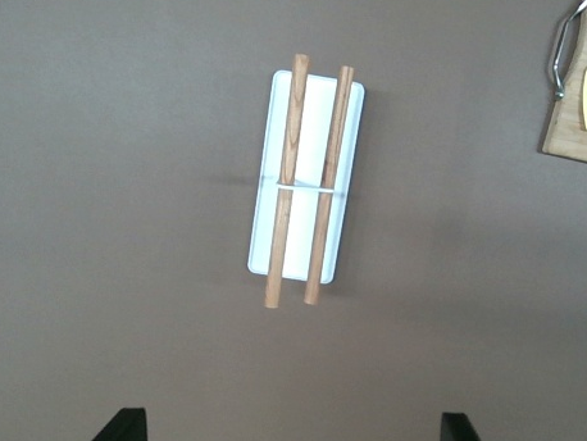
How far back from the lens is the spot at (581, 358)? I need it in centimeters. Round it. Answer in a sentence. In camera coordinates, the spot at (581, 358) has a depth of 62 cm.
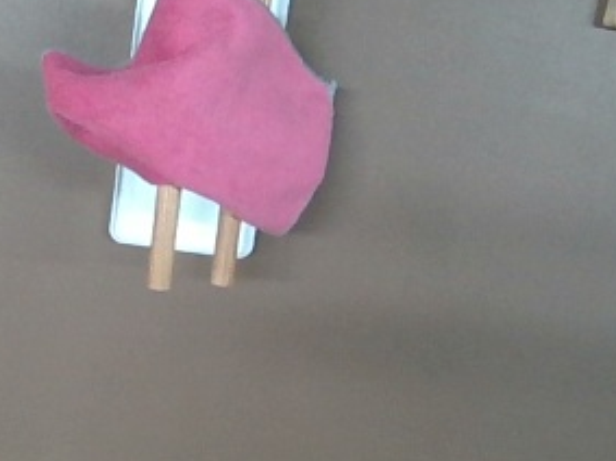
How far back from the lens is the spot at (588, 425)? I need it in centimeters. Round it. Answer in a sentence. In camera coordinates, the spot at (588, 425) has a depth of 70 cm.
